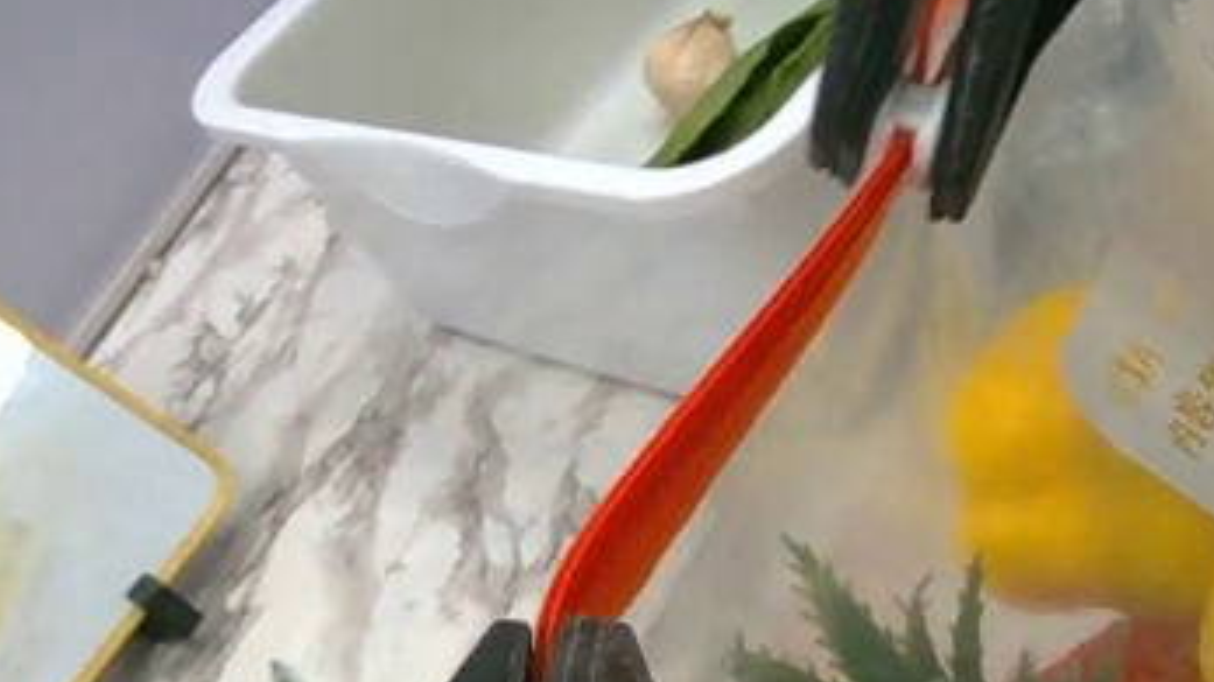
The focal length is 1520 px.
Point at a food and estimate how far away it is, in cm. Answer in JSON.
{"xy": [1075, 526], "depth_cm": 20.4}
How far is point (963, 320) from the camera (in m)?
0.21
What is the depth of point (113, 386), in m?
0.65
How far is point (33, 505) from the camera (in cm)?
62.0
